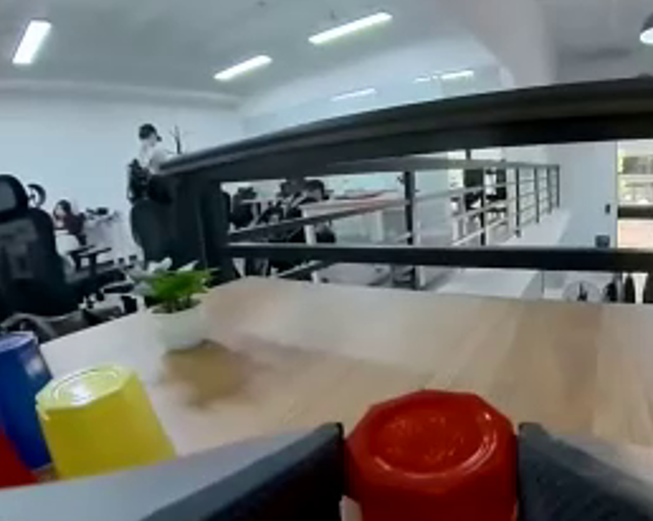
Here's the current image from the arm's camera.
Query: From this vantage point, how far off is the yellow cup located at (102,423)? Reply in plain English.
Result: 0.15 m.
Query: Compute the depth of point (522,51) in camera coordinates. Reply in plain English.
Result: Around 3.83 m.
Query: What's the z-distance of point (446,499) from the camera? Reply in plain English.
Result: Estimated at 0.08 m.
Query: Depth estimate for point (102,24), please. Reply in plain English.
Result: Depth: 4.62 m.
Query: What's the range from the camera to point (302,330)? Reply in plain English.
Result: 0.42 m from the camera.
